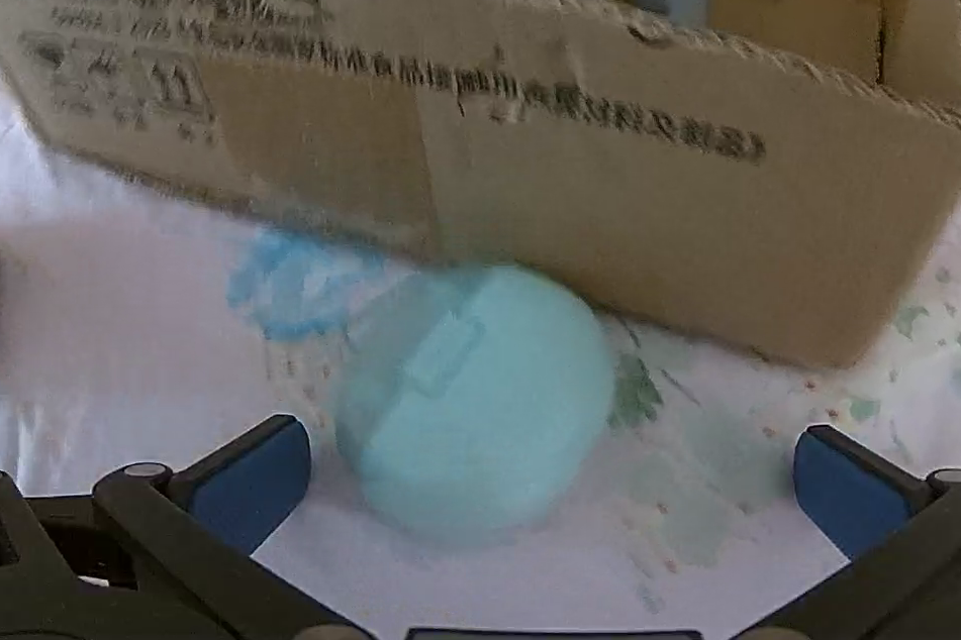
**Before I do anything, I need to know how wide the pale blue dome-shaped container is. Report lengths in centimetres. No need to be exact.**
5 cm.

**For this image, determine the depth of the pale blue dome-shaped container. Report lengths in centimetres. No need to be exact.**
13 cm.

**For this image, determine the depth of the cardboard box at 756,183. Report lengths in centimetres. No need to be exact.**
12 cm.

